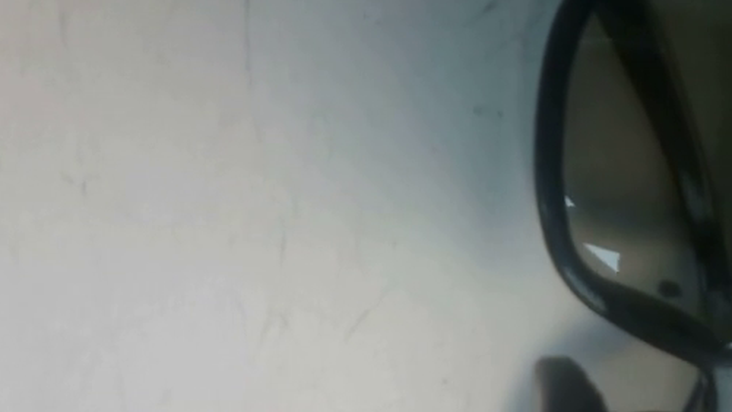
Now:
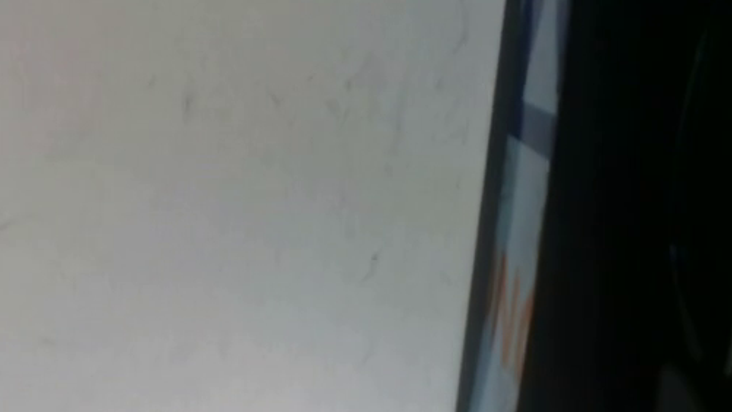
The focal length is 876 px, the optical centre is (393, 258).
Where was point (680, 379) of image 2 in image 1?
on the gripper
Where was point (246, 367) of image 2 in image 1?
out of view
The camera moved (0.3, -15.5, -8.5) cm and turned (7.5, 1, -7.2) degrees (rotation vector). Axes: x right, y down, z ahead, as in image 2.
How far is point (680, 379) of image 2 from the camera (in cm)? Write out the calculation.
Same point in image 1: it moves with the camera, so can't triangulate
Depth by eye ≈ 10.9 cm
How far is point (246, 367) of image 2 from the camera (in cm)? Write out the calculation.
Same point in image 1: out of view, so can't triangulate
Depth by eye ≈ 18.4 cm
